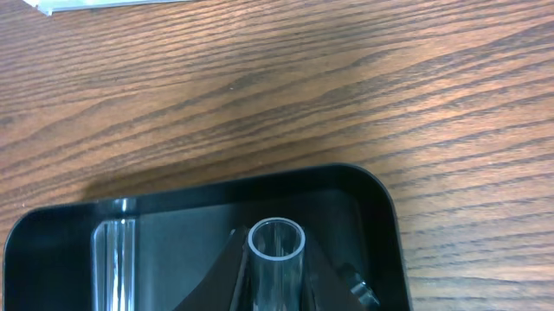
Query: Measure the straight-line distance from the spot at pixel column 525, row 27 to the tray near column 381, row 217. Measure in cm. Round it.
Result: 14 cm
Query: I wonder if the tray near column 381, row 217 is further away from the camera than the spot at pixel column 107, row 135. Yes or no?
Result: no
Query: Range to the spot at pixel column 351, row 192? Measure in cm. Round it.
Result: 15 cm
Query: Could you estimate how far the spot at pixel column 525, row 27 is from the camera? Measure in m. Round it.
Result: 0.16 m
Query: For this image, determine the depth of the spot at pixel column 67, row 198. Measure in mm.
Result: 193 mm
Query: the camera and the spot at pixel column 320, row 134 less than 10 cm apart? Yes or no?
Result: no
